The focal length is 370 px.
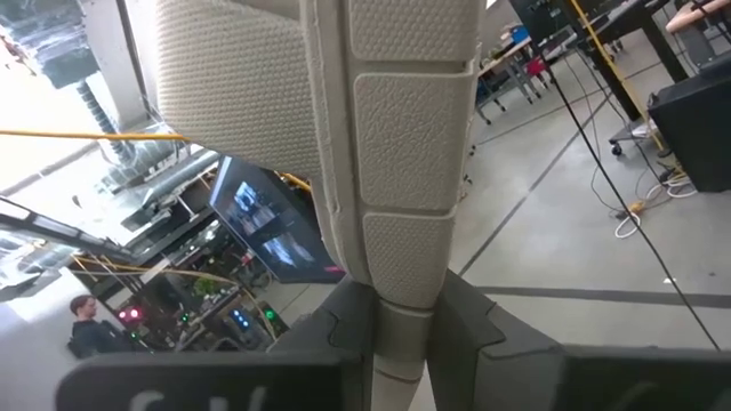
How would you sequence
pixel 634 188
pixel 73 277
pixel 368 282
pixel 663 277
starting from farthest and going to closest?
pixel 73 277, pixel 634 188, pixel 663 277, pixel 368 282

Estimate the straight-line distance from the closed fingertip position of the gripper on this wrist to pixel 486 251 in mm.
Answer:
3084

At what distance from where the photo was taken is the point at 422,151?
6.9cm

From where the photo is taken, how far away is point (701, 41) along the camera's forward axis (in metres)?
1.844

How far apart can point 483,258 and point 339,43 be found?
3.059 m

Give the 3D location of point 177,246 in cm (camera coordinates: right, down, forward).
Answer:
(-242.5, 50.5, 484.4)

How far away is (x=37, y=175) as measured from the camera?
11.194 ft

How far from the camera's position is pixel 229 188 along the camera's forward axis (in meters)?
0.912

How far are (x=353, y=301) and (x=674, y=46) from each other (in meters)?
3.100

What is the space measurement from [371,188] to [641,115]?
3.292m

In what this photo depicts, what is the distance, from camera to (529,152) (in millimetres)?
4234

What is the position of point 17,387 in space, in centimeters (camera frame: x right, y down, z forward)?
(-389.4, 203.5, 416.4)

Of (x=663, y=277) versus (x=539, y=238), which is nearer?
(x=663, y=277)

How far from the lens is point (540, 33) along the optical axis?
257.2 centimetres

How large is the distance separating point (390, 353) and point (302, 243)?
725 mm

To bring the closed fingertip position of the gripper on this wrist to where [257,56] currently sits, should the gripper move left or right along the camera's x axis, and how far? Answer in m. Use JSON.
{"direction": "left", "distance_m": 0.030}

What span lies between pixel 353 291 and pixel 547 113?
558.2 cm

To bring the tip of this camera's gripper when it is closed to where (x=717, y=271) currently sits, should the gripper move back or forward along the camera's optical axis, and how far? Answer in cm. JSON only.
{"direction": "forward", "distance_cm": 141.9}

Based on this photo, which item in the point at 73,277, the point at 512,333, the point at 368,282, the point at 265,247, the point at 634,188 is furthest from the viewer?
the point at 73,277

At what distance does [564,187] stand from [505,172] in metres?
1.207

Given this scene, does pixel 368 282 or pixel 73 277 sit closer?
pixel 368 282

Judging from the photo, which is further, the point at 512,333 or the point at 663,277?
the point at 663,277

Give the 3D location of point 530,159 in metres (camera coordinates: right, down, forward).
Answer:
(1.836, -0.528, 4.034)

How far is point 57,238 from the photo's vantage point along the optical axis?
328.0cm

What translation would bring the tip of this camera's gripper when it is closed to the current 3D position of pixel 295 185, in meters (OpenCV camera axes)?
(-0.143, -0.062, 0.624)

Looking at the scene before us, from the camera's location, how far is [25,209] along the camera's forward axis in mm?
2739

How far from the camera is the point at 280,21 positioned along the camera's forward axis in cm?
6.7
